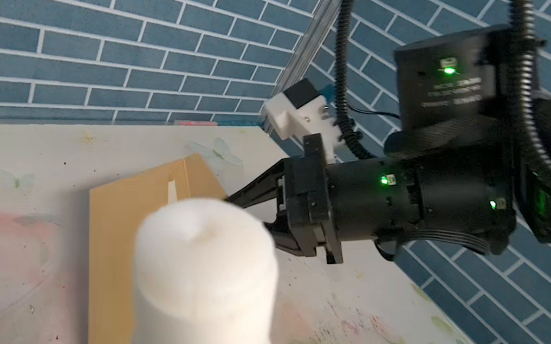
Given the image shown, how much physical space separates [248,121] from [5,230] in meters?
0.65

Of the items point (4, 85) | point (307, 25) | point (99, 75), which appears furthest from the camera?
point (307, 25)

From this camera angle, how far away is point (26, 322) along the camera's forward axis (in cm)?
30.0

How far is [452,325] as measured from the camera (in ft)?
2.26

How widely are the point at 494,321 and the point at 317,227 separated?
60.1 cm

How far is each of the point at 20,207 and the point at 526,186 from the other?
0.46m

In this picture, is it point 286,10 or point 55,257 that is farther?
point 286,10

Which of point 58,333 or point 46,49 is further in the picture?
point 46,49

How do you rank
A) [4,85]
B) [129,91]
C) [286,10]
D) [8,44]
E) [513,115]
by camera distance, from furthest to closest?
[286,10] → [129,91] → [4,85] → [8,44] → [513,115]

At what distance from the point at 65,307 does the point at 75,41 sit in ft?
1.19

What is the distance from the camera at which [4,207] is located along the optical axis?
0.37 metres

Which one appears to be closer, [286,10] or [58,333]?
[58,333]

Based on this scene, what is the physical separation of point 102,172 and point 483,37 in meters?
0.45

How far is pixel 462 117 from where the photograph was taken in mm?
248

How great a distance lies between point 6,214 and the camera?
361mm

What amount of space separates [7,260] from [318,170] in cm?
32.0

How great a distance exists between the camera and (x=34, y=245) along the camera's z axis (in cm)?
35.7

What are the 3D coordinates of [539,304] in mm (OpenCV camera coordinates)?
(401, 193, 690)

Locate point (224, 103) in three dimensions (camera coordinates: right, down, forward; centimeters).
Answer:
(-12.2, -14.5, 82.1)

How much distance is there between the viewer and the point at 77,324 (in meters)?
0.33

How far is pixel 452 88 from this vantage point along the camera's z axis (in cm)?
24.3

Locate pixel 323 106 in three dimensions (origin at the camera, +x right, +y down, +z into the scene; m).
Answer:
(0.038, -0.054, 0.340)

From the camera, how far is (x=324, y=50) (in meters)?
0.86
